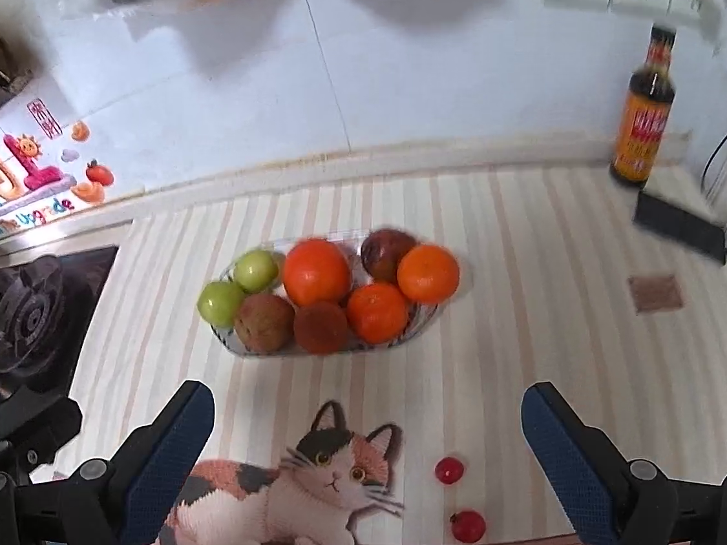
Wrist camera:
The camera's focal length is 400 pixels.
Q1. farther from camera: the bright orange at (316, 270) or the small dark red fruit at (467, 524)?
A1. bright orange

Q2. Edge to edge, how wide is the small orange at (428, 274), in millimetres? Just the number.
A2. 61

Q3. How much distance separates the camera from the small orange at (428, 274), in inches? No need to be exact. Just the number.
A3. 15

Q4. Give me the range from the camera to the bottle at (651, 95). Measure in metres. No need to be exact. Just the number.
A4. 0.36

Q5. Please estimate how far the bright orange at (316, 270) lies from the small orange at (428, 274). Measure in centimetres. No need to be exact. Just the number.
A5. 11

